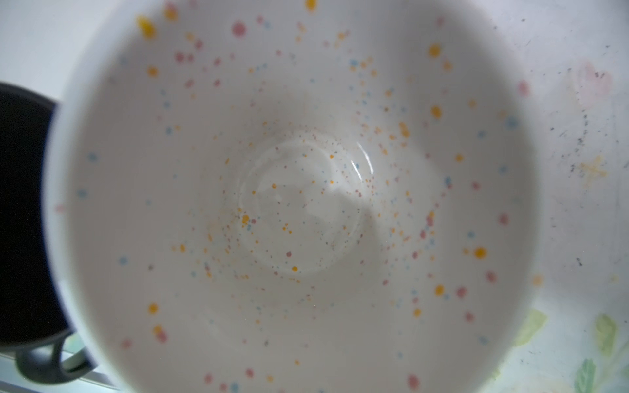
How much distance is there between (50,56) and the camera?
0.15 metres

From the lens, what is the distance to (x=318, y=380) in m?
0.06

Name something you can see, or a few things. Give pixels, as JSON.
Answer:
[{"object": "white speckled cup", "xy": [306, 204]}]

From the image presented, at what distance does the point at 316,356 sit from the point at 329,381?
0.42 inches

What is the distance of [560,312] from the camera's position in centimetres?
19.8

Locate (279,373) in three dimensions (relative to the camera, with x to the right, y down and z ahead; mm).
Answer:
(-8, 46, 66)

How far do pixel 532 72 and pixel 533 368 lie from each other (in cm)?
24.2

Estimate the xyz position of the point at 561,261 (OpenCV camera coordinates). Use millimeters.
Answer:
(222, 43, 192)

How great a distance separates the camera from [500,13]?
16.9 centimetres

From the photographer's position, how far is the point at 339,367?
0.218 feet

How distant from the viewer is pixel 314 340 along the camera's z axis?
80mm

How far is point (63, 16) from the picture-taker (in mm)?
150

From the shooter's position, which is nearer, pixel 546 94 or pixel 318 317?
pixel 318 317

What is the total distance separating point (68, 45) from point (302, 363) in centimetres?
23.7

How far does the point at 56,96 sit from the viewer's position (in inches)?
6.10

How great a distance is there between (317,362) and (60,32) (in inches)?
9.77

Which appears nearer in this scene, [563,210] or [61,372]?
[61,372]

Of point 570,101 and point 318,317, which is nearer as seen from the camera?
point 318,317
